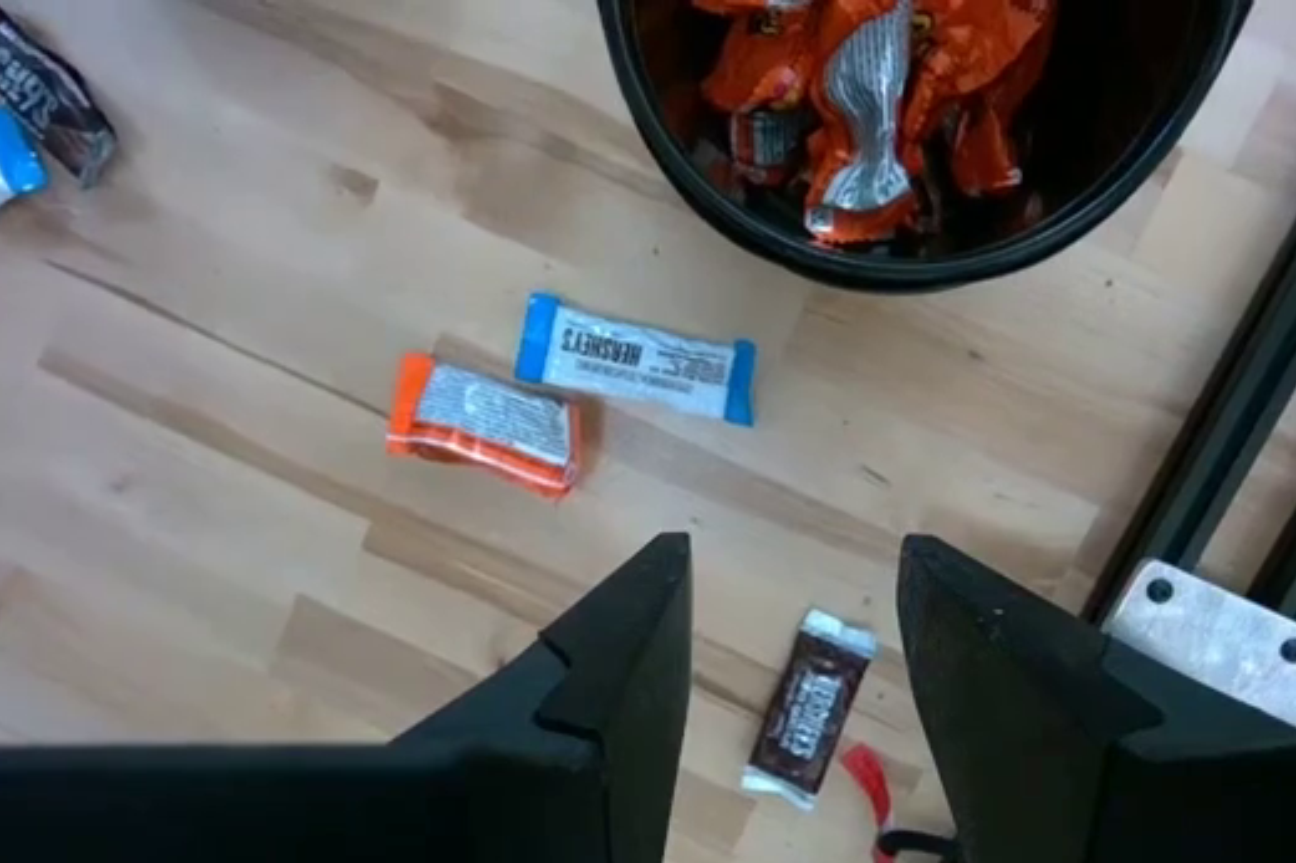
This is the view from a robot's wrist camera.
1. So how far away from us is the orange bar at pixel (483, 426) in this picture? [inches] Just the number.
12.3
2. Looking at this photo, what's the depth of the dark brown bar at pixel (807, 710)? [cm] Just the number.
32.8
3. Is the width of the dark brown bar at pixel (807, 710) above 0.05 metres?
no
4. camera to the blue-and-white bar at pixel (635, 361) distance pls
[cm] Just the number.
30.5
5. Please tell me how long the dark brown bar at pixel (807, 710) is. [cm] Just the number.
7.7
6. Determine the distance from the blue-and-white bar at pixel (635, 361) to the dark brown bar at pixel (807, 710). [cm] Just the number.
15.6
